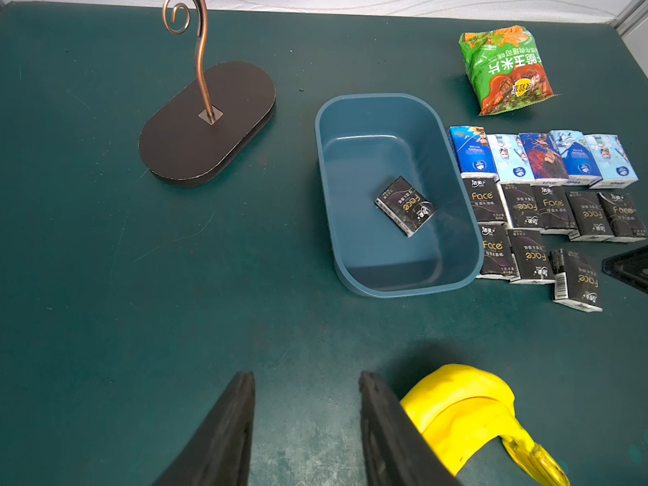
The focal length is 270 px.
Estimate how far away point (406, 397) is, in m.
0.257
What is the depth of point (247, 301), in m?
0.312
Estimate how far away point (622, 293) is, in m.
0.350
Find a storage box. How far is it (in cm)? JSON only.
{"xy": [378, 97], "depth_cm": 34.9}
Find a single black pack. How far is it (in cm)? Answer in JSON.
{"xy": [576, 280], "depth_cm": 32.7}
